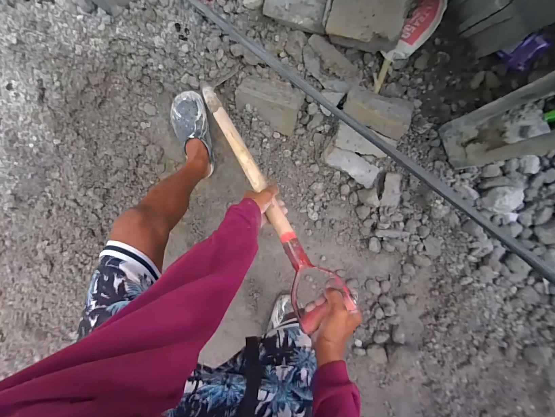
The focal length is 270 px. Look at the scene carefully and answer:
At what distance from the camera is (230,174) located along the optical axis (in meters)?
0.977

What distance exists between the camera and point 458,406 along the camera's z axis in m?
1.130

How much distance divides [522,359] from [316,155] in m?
1.167

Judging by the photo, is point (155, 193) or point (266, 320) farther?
point (266, 320)

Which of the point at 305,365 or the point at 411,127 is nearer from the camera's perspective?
the point at 305,365

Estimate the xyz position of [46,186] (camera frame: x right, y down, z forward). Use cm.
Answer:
(-75.0, -7.2, 87.6)

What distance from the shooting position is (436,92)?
0.897 m

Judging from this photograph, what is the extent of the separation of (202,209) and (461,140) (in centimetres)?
88.0

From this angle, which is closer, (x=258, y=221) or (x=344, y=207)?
(x=258, y=221)

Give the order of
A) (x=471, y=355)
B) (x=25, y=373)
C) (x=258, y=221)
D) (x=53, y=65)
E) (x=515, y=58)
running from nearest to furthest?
(x=25, y=373) < (x=258, y=221) < (x=53, y=65) < (x=515, y=58) < (x=471, y=355)

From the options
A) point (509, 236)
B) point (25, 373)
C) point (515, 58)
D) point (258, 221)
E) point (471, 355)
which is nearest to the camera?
point (25, 373)

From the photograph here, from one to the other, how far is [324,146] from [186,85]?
19.40 inches

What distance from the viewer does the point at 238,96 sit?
85.6 cm

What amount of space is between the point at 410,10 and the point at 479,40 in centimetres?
23.0

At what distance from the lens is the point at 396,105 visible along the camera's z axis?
32.48 inches

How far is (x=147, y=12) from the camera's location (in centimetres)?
77.8

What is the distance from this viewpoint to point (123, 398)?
172 millimetres

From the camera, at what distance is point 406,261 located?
1.044 m

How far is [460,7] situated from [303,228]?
83.4 cm

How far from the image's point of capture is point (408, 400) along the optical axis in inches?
44.94

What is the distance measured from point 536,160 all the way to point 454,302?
0.567m

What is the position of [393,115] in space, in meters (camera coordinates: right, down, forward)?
(0.347, -0.277, 0.804)

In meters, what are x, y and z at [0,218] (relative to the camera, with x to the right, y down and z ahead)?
(-0.993, 0.037, 0.965)
